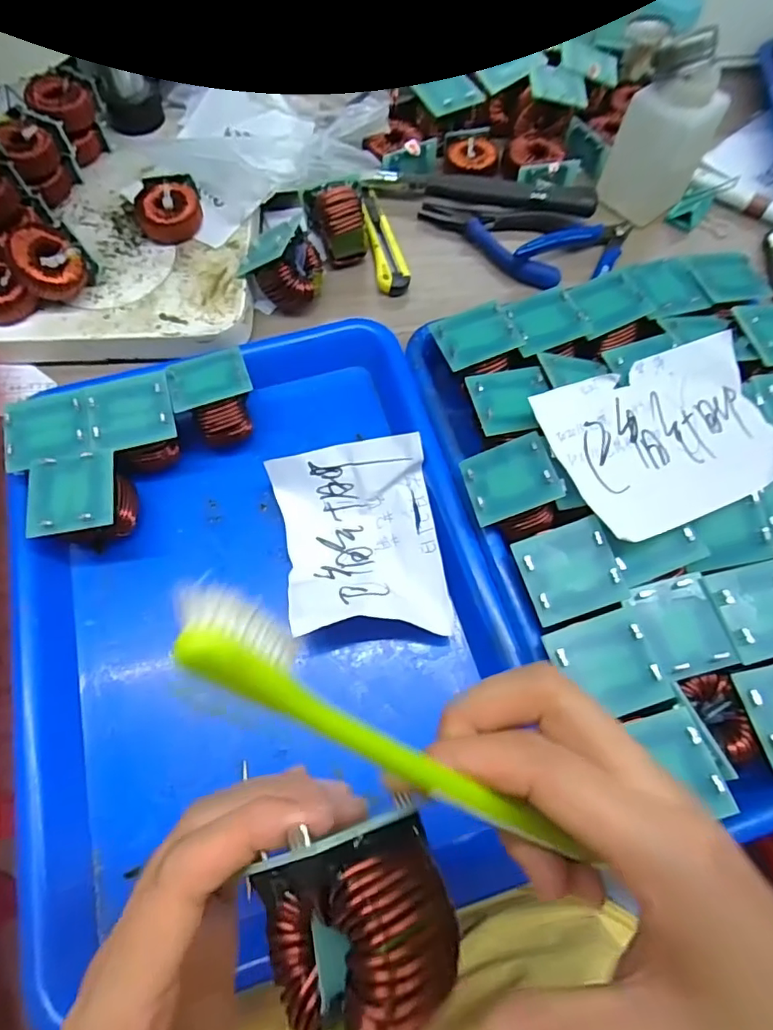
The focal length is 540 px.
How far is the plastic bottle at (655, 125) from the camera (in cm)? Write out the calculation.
Opposite edges: (717, 28), (622, 218)
True size across the view ≈ 16.2 cm
Size in pixels = √((717 − 622)² + (218 − 28)²) = 212 px
Depth = focal length × true size ÷ size in pixels = 540 × 16.2 ÷ 212 = 41.3 cm
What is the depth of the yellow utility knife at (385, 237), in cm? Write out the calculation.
Opposite edges: (371, 190), (392, 297)
True size across the view ≈ 8.6 cm
Size in pixels = √((392 − 371)² + (297 − 190)²) = 109 px
Depth = focal length × true size ÷ size in pixels = 540 × 8.6 ÷ 109 = 42.6 cm
